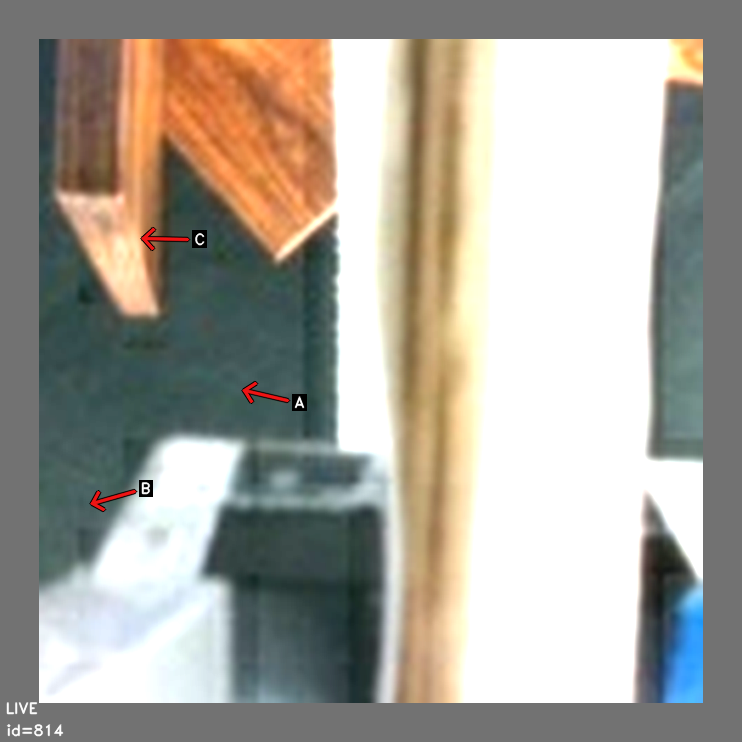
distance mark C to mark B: 44.1 cm.
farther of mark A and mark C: Mark A.
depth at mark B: 62.4 cm.
